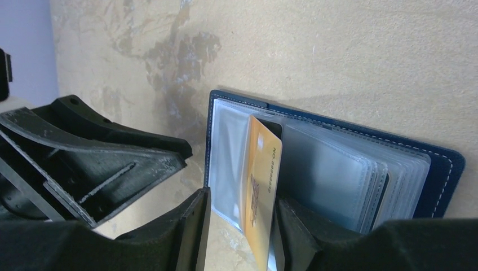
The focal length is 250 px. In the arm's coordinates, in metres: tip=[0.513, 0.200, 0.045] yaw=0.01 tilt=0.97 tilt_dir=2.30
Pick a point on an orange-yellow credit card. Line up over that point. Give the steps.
Orange-yellow credit card: at (264, 143)
Where the gripper would land: (248, 195)
Gap right in the picture ≈ 0.019 m
Gap up in the picture ≈ 0.034 m
Picture right, in the arm's axes = (cos(yaw), sin(yaw)) = (cos(0.01), sin(0.01)) = (1.000, 0.010)
Picture up, in the arm's axes = (-sin(yaw), cos(yaw)) = (-0.010, 1.000)
Move = gap right × picture right + gap up × picture up = 0.019 × (1.000, 0.010) + 0.034 × (-0.010, 1.000) = (0.019, 0.034) m
Target = tip + move = (0.513, 0.200) + (0.019, 0.034) = (0.532, 0.234) m
Length of the move = √(0.019² + 0.034²) = 0.039 m
Lined up to begin with (within 0.02 m)? 0.039 ≥ 0.02, so no
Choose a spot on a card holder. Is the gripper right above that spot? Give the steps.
Card holder: at (233, 106)
Where the gripper would land: (248, 195)
Gap right in the picture ≈ -0.032 m
Gap up in the picture ≈ 0.057 m
Picture right, in the arm's axes = (cos(yaw), sin(yaw)) = (cos(0.01), sin(0.01)) = (1.000, 0.010)
Picture up, in the arm's axes = (-sin(yaw), cos(yaw)) = (-0.010, 1.000)
Move = gap right × picture right + gap up × picture up = -0.032 × (1.000, 0.010) + 0.057 × (-0.010, 1.000) = (-0.033, 0.057) m
Target = tip + move = (0.513, 0.200) + (-0.033, 0.057) = (0.480, 0.257) m
Length of the move = √((-0.033)² + 0.057²) = 0.066 m
Lined up (within 0.02 m)? 0.066 ≥ 0.02, so no
